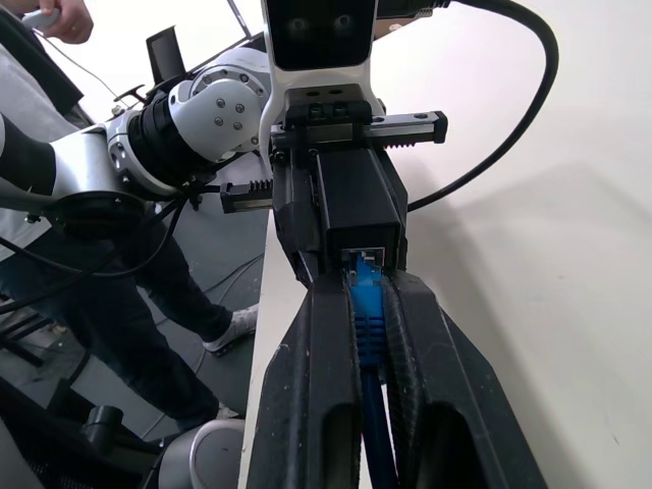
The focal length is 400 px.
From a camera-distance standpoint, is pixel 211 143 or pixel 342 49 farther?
pixel 211 143

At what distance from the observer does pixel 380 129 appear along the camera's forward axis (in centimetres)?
15.8

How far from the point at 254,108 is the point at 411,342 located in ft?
0.66

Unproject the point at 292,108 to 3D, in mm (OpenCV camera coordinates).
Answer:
(-11, -51, 151)

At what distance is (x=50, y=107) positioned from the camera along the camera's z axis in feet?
2.29

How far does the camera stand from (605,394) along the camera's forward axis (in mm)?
166

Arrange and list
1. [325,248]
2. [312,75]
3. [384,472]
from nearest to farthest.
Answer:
[384,472] < [325,248] < [312,75]

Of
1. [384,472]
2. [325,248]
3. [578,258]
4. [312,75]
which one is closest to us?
[384,472]

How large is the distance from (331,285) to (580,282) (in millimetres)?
181

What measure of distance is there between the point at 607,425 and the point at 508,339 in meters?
0.05

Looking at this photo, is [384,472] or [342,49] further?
[342,49]

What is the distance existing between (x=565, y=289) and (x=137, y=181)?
0.903ft

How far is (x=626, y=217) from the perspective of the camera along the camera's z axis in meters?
0.22

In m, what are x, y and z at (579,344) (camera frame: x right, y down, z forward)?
(0.120, 0.047, 0.184)

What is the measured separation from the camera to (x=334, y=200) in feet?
0.37

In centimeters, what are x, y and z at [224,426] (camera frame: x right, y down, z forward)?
(-9.3, 17.6, 38.6)

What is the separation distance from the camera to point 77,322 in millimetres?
752

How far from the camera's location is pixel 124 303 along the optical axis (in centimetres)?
79.5

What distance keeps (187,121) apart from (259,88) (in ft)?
0.16

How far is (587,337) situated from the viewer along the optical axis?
0.606 feet

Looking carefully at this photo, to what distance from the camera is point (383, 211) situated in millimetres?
107

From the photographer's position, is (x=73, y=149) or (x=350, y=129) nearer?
(x=350, y=129)

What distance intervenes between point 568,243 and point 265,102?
0.626 ft
